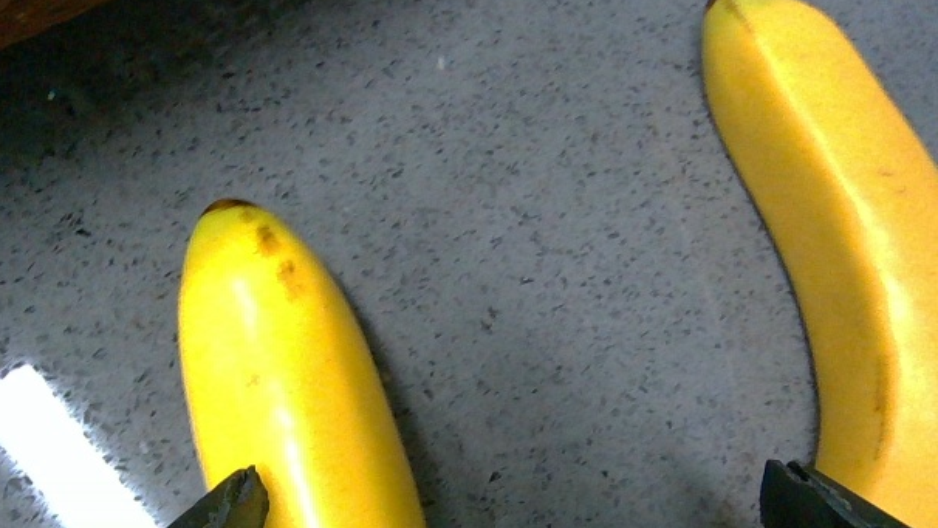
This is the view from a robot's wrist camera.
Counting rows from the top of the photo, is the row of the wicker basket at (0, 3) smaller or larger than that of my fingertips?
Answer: smaller
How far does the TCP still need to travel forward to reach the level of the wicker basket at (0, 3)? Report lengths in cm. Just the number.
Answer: 5.8
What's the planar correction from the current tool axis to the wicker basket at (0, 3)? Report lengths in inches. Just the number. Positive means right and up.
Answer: [-3.7, 2.7]
